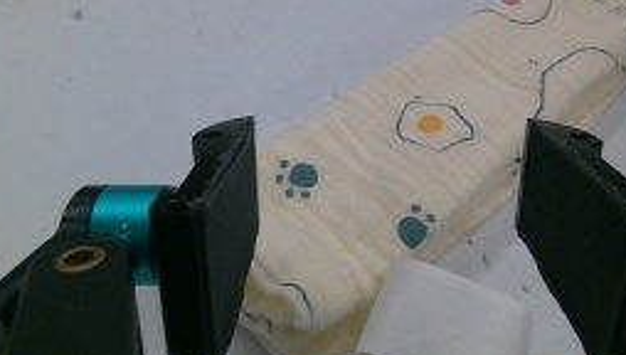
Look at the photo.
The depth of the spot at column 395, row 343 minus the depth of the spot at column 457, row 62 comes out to -0.083 metres.
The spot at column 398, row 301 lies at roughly 0.147 metres from the camera.
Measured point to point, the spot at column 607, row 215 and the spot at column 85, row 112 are 0.202 metres apart.
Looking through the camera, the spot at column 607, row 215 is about 0.075 metres away.
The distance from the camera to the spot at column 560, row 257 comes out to 0.087 metres.
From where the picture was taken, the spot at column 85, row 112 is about 0.221 metres away.
